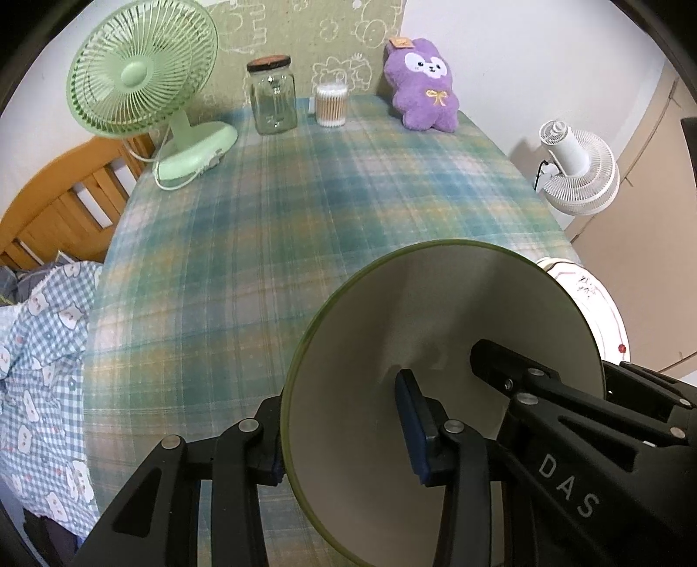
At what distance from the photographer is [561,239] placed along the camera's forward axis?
12.45 inches

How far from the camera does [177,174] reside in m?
0.336

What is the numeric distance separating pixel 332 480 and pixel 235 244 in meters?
0.267

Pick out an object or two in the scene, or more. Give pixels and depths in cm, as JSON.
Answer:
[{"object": "plaid-covered table", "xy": [305, 210], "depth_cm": 30.4}]

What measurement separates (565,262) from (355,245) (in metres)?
0.244

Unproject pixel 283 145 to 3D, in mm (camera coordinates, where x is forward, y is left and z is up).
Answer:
(371, 109, 256)

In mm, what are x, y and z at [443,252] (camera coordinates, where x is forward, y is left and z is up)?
(99, -36, 20)

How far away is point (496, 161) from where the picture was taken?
0.393 meters

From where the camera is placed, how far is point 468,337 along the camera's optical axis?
12.6 centimetres

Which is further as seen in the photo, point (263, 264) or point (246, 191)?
point (246, 191)

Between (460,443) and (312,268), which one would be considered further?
(312,268)

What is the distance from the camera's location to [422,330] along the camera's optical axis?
0.408 feet

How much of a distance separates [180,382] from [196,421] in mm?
41

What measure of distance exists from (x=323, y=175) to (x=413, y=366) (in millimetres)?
299

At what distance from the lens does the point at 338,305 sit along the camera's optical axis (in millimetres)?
89

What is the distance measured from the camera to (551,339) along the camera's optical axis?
0.318ft

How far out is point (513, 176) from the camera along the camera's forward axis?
0.376m
